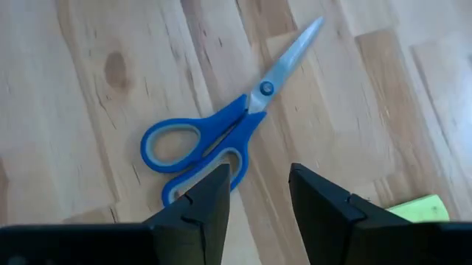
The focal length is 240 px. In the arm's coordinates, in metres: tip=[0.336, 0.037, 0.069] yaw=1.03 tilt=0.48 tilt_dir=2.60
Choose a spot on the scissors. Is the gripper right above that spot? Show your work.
Scissors: pixel (234, 121)
Going straight down, the gripper lands at: (254, 169)
Error right in the image ≈ -0.015 m
Error up in the image ≈ 0.037 m
Image right, in the arm's axes = (cos(yaw), sin(yaw)) = (cos(1.03), sin(1.03)) = (0.515, 0.857)
Image up, in the arm's axes = (-sin(yaw), cos(yaw)) = (-0.857, 0.515)
Move = error right × image right + error up × image up = -0.015 × (0.515, 0.857) + 0.037 × (-0.857, 0.515) = (-0.039, 0.006) m
New position = tip + move = (0.336, 0.037) + (-0.039, 0.006) = (0.297, 0.043) m
Length of the move = √((-0.039)² + 0.006²) = 0.039 m
Lined up (within 0.02 m)? 0.039 ≥ 0.02, so no
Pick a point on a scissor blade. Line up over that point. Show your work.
Scissor blade: pixel (268, 87)
Going straight down, the gripper lands at: (254, 169)
Error right in the image ≈ 0.011 m
Error up in the image ≈ 0.064 m
Image right, in the arm's axes = (cos(yaw), sin(yaw)) = (cos(1.03), sin(1.03)) = (0.515, 0.857)
Image up, in the arm's axes = (-sin(yaw), cos(yaw)) = (-0.857, 0.515)
Move = error right × image right + error up × image up = 0.011 × (0.515, 0.857) + 0.064 × (-0.857, 0.515) = (-0.049, 0.042) m
New position = tip + move = (0.336, 0.037) + (-0.049, 0.042) = (0.287, 0.079) m
Length of the move = √((-0.049)² + 0.042²) = 0.065 m
Lined up before moving (within 0.02 m)? 0.065 ≥ 0.02, so no
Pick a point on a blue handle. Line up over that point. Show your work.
Blue handle: pixel (233, 144)
Going straight down, the gripper lands at: (254, 169)
Error right in the image ≈ -0.016 m
Error up in the image ≈ 0.019 m
Image right, in the arm's axes = (cos(yaw), sin(yaw)) = (cos(1.03), sin(1.03)) = (0.515, 0.857)
Image up, in the arm's axes = (-sin(yaw), cos(yaw)) = (-0.857, 0.515)
Move = error right × image right + error up × image up = -0.016 × (0.515, 0.857) + 0.019 × (-0.857, 0.515) = (-0.025, -0.004) m
New position = tip + move = (0.336, 0.037) + (-0.025, -0.004) = (0.311, 0.033) m
Length of the move = √((-0.025)² + (-0.004)²) = 0.025 m
Lined up before moving (within 0.02 m)? 0.025 ≥ 0.02, so no
